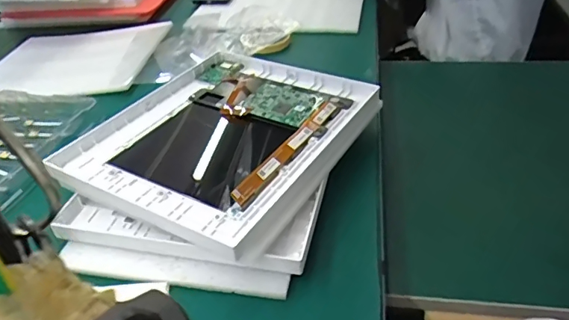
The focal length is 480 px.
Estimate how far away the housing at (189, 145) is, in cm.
56.0
